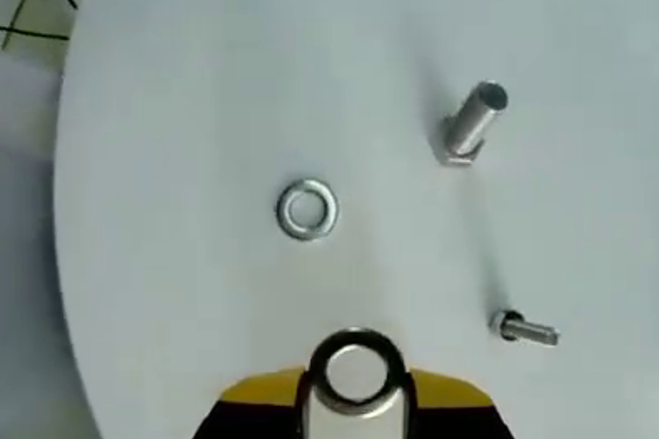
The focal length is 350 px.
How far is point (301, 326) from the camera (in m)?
0.202
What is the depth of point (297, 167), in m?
0.217
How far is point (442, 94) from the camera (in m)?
0.225
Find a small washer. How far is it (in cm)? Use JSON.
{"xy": [302, 187], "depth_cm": 21.4}
